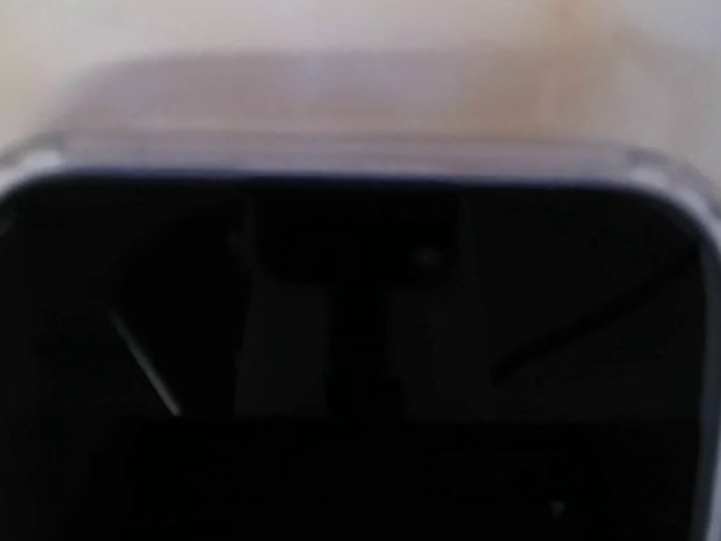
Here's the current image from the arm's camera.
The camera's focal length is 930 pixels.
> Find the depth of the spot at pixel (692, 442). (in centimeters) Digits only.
9.0
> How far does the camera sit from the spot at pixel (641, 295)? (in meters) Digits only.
0.086
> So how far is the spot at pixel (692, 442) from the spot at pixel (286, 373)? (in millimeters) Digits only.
41
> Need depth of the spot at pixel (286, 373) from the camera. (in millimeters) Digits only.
85
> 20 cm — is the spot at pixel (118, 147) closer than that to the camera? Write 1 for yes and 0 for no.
1
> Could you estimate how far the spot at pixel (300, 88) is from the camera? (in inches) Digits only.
3.4
